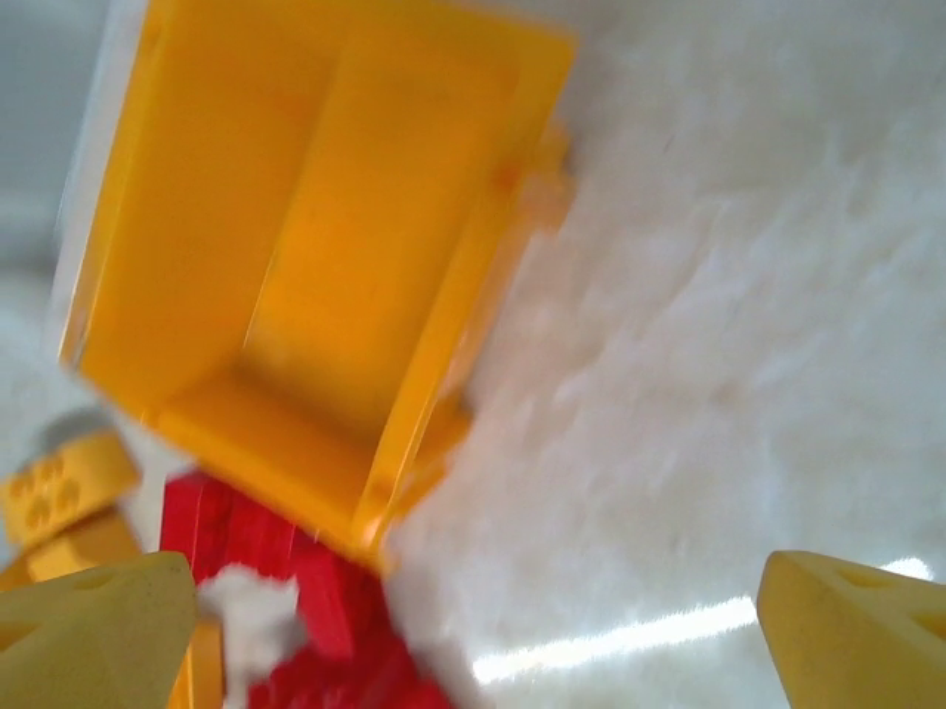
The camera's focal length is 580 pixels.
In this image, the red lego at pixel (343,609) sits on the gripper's left.
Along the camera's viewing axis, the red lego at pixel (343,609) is 22.3 centimetres out.
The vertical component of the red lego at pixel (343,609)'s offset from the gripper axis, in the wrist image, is 11.1 centimetres down.
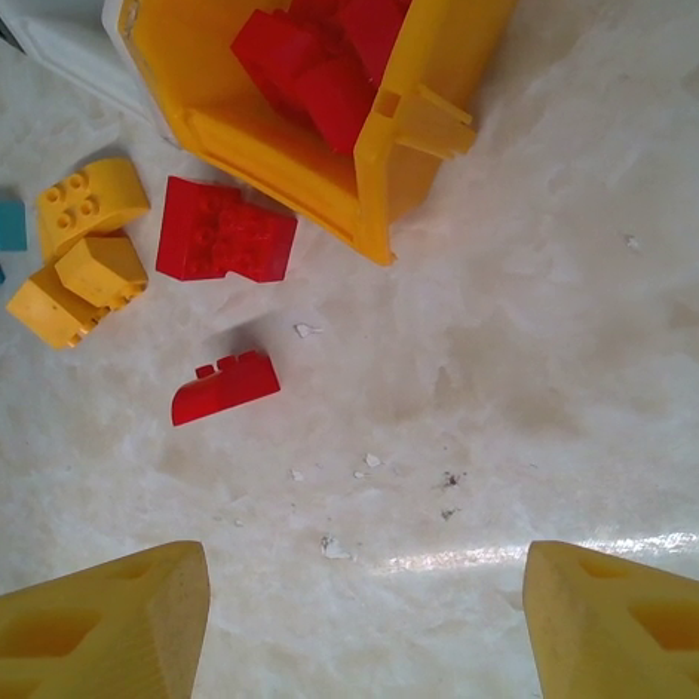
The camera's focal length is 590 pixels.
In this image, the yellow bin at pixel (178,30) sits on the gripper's left.
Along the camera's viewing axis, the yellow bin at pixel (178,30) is 22.6 centimetres out.
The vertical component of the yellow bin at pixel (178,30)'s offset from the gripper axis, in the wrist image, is 8.6 centimetres up.
